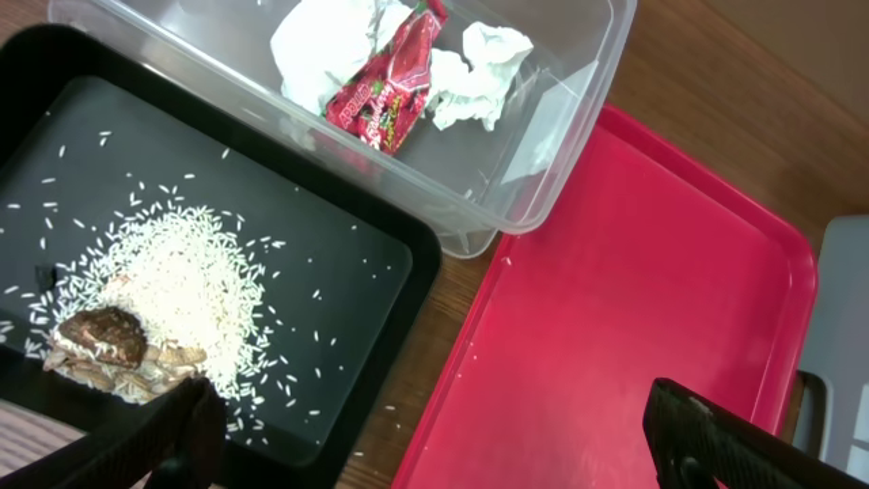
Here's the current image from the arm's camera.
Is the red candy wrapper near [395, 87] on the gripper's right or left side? left
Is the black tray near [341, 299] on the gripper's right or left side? left
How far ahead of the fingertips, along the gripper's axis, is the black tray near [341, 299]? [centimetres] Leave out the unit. 18.4
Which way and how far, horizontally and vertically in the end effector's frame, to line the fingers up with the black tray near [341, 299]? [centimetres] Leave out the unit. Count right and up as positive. (-6.4, -9.4)
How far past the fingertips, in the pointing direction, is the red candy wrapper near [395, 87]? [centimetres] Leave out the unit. 24.9
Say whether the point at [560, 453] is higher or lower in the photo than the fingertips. lower
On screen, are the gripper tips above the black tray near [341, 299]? no
